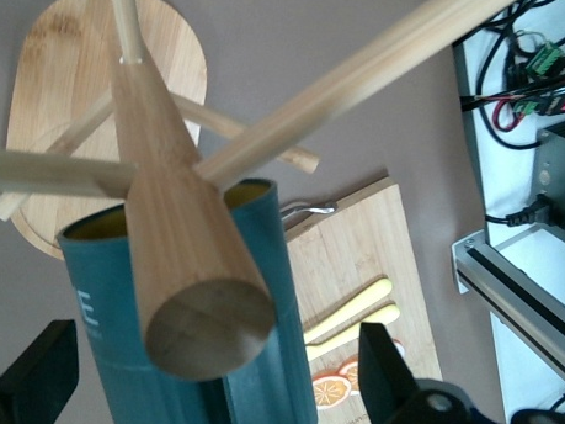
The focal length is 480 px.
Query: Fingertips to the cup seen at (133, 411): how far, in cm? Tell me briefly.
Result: approx 5 cm
